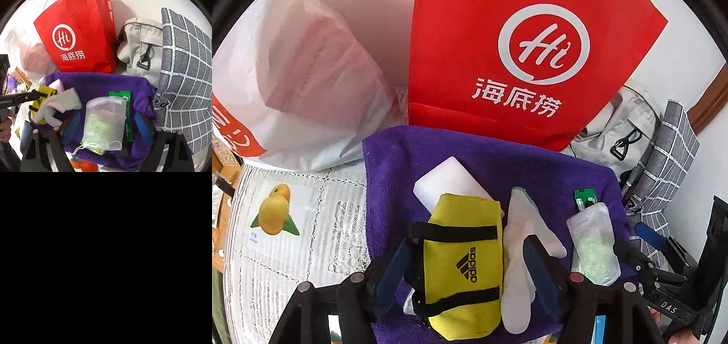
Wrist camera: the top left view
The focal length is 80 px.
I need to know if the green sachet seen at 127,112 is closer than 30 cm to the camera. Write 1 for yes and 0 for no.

1

